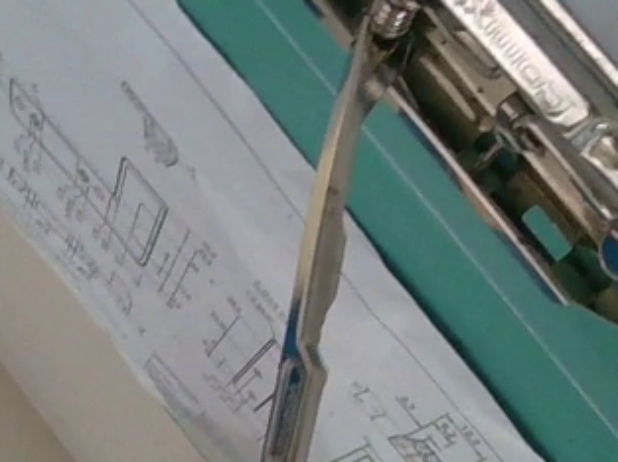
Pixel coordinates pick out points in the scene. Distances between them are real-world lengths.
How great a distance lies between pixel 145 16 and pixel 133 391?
0.228 meters

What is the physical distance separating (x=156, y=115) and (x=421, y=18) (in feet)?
0.321

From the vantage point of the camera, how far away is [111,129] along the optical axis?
8.94 inches

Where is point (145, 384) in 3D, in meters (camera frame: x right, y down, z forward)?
(-0.074, 0.069, 0.344)

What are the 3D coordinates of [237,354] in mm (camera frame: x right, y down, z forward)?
(-23, 39, 245)

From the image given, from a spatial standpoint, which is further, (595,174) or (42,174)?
(42,174)

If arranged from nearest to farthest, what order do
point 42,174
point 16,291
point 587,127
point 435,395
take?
point 587,127, point 435,395, point 42,174, point 16,291

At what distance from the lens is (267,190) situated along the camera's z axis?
0.180 metres

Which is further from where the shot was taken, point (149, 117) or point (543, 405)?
point (149, 117)

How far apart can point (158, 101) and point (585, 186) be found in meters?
0.116

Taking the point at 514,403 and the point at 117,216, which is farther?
the point at 117,216

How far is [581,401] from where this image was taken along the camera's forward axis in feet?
0.448

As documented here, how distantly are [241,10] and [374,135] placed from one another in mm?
37

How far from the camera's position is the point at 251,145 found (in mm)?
175

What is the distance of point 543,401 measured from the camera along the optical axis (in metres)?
0.145

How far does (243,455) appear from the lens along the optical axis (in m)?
0.293

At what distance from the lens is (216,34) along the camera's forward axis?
16.5 centimetres

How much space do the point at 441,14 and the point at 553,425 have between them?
80 millimetres

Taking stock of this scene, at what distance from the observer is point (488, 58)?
115 millimetres

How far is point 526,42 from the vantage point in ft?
0.358

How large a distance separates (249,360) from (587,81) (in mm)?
157

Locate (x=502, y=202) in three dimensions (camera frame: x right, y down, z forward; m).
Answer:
(0.031, -0.004, 0.126)

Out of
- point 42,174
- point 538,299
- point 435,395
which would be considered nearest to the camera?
point 538,299
